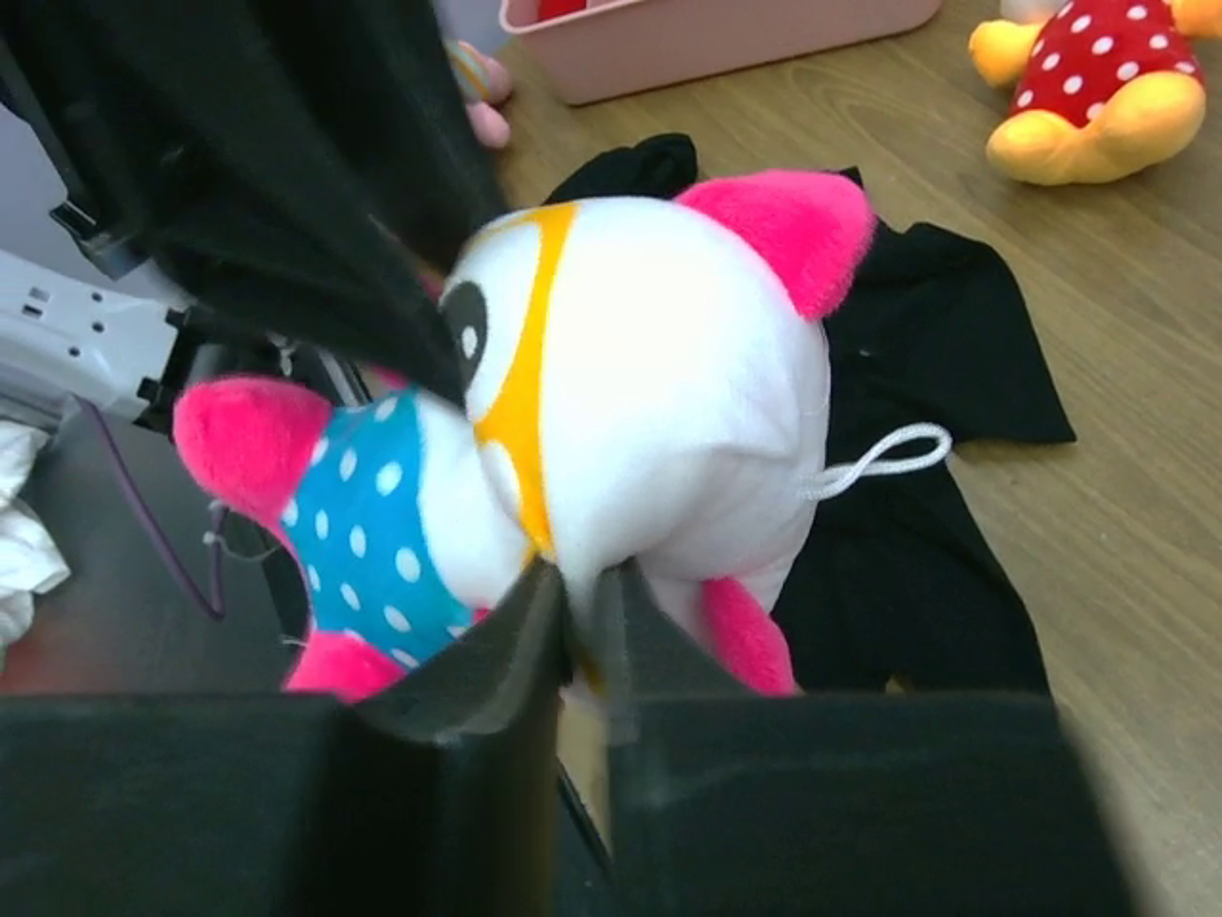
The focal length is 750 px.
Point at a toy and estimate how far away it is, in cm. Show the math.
Position in the image: (485, 85)
Edge pixels: (472, 47), (506, 144)
Size in pixels = sqrt((506 - 472)^2 + (144 - 47)^2) = 103 px
Real size ≈ 8.2 cm
Distance from the camera = focal length * real size / size in pixels = 750 * 8.2 / 103 = 59.7 cm
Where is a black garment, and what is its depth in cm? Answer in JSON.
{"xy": [898, 587], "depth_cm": 37.1}
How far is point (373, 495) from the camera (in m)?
0.177
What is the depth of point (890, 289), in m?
0.430
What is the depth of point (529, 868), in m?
0.069
